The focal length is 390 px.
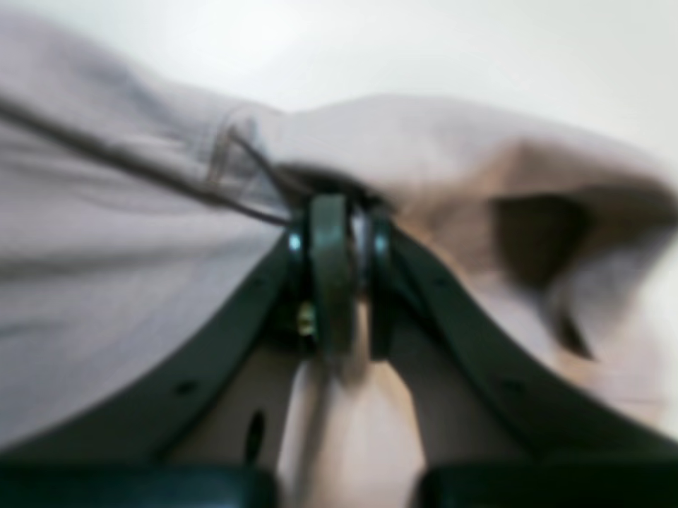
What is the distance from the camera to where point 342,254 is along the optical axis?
0.302 feet

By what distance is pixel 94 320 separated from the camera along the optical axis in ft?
0.410

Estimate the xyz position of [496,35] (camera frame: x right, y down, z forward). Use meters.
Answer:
(0.058, -0.080, 0.140)

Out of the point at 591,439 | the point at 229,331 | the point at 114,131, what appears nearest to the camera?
the point at 591,439

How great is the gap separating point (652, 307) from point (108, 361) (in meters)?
0.197

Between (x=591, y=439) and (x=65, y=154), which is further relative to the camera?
(x=65, y=154)

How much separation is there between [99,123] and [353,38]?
88mm

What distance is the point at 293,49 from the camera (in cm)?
13.4

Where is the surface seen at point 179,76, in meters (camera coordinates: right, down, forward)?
(-0.052, -0.059, 0.129)

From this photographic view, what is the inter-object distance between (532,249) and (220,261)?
4.18 inches

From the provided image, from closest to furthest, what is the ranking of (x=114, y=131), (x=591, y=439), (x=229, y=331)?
1. (x=591, y=439)
2. (x=229, y=331)
3. (x=114, y=131)

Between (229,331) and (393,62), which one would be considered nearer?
(229,331)

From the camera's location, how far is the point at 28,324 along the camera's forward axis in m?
0.124

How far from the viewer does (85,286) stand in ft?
0.408

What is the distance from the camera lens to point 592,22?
0.142 m

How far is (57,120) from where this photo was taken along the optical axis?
0.392ft

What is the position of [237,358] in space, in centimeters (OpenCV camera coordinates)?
(-1.6, 1.7, 6.3)

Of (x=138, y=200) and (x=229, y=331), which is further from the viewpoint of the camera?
(x=138, y=200)

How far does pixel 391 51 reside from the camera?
0.448ft

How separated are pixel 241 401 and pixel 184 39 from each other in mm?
122

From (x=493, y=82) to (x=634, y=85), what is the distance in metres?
0.057

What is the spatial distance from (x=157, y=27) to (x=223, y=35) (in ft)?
0.070

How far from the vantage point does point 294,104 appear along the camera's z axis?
135mm
